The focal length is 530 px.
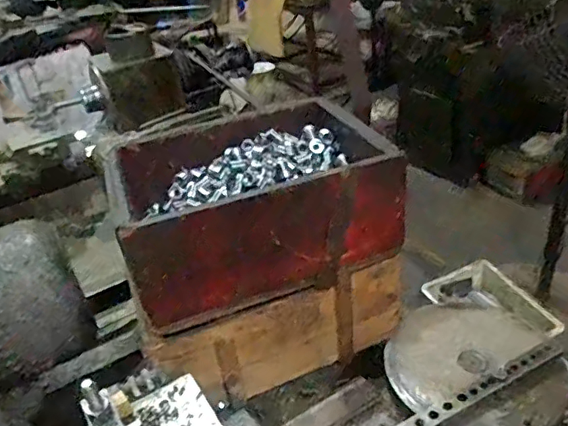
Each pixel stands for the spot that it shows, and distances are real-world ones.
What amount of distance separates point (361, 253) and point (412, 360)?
152mm

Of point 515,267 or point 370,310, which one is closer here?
point 370,310

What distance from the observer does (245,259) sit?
2.081 feet

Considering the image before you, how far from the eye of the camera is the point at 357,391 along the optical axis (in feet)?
1.945

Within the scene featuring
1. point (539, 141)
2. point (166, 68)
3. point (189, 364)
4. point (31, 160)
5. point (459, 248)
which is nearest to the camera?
point (189, 364)

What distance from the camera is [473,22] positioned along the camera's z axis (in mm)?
2092

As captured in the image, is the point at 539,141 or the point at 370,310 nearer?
the point at 370,310

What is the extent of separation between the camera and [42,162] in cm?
112.6

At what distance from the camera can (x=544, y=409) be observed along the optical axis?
0.535 metres

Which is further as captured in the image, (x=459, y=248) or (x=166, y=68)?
(x=459, y=248)

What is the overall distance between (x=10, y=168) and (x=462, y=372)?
1.053m

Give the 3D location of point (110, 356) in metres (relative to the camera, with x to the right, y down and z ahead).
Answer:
(-0.292, 0.241, 0.886)

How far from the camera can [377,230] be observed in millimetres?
670

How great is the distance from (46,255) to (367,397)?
1.357ft

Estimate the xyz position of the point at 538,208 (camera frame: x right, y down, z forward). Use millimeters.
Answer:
(1097, -19, 2273)

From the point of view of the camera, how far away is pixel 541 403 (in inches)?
21.23

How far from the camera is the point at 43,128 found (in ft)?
3.989

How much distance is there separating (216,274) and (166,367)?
0.142m

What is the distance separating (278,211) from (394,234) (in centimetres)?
17.6

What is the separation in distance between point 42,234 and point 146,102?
2.266ft

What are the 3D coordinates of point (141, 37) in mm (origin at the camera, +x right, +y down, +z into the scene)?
(-336, -414, 1242)

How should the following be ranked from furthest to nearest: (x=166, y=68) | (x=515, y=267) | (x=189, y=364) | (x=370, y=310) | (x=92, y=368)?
(x=515, y=267) > (x=166, y=68) > (x=92, y=368) > (x=370, y=310) > (x=189, y=364)

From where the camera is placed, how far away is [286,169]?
28.66 inches
